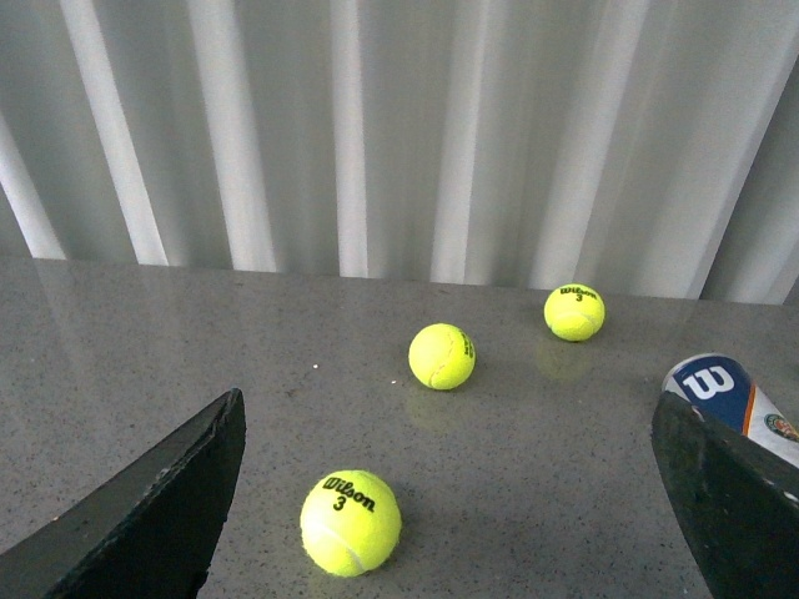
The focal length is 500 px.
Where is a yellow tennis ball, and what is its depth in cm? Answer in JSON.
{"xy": [351, 521], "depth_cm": 32.3}
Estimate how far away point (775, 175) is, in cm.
62.5
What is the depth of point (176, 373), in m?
0.517
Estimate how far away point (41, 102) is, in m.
0.622
